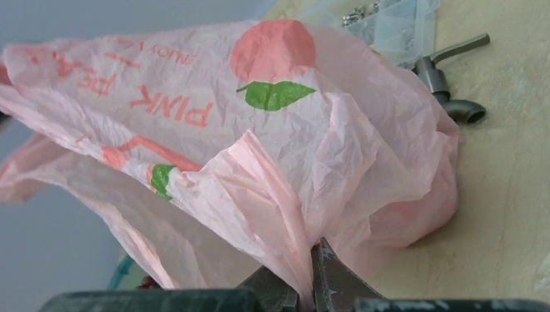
Input: Which is farther out, the spot at pixel x=152, y=57 or the spot at pixel x=172, y=131? Reply in plain English.
Output: Probably the spot at pixel x=152, y=57.
Input: How far off is the spot at pixel x=489, y=17 from whoever took this picture? Reply in plain English.
Output: The depth is 12.7 inches.
Input: Does the camera see the spot at pixel x=483, y=272 from a shorter distance than the spot at pixel x=70, y=100? Answer yes or no.
Output: no
Input: Find the distance between the spot at pixel x=505, y=226 and the camera. Reply in plain English.
Output: The depth is 9.9 inches.
Input: What's the distance to the spot at pixel x=129, y=143 from the camera position? Reply in plain English.
Output: 7.2 inches, roughly.
Input: I'm wondering how far the spot at pixel x=70, y=100 is from the spot at pixel x=152, y=57. Reply in plain English.
Output: Just about 2.0 inches.
